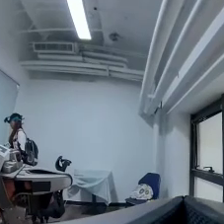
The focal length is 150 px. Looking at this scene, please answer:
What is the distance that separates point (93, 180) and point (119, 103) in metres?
1.557

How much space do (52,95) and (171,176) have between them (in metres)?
2.836

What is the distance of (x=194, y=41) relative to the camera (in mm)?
899

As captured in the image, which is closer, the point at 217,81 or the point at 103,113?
the point at 217,81

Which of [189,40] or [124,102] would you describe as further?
[124,102]

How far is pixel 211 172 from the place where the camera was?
4.404 ft

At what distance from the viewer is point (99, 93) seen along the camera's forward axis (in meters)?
3.310

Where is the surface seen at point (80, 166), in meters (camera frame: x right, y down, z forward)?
(-0.639, 0.999, 2.944)

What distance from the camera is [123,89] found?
3.282m

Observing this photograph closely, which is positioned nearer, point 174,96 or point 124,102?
point 174,96

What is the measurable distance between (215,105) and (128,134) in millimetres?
1912

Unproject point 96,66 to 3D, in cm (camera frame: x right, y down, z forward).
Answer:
(-32.9, -86.1, 302.9)

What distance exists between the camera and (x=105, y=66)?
3.005 m

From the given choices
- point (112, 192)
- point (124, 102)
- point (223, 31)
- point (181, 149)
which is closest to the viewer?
point (223, 31)

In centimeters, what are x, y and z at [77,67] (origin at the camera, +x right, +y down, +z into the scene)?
(-70.3, -85.5, 313.2)

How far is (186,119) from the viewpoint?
79.66 inches

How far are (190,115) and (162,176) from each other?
3.964ft

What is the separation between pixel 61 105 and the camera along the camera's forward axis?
3329 mm

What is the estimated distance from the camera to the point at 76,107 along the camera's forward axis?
3277mm

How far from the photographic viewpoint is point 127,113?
311.6cm

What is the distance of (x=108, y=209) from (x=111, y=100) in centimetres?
209.6

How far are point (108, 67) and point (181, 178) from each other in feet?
7.798

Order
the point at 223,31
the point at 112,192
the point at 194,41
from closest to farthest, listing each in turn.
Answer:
the point at 223,31 < the point at 194,41 < the point at 112,192
